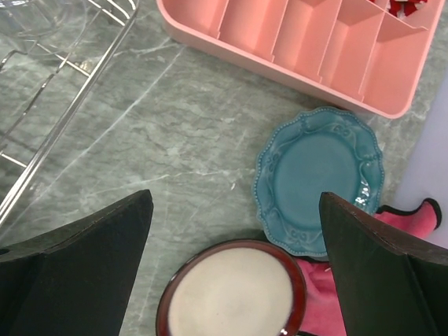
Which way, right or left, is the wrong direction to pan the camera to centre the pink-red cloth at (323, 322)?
left
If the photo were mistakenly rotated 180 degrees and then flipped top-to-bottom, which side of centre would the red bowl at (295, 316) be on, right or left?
left
